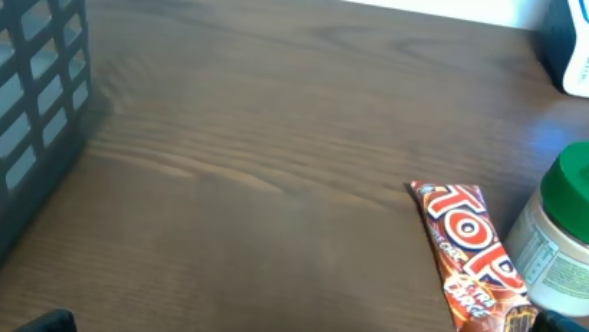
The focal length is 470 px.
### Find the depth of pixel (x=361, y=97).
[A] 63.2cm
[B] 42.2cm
[B] 42.2cm

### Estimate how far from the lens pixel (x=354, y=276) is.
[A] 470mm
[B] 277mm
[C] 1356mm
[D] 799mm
[B] 277mm

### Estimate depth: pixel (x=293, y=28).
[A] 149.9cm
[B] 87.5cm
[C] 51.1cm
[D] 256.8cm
[C] 51.1cm

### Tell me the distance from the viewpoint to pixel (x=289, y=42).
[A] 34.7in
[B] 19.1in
[B] 19.1in

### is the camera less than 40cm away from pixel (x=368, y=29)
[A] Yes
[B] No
[B] No

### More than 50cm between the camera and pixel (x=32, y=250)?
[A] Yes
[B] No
[B] No

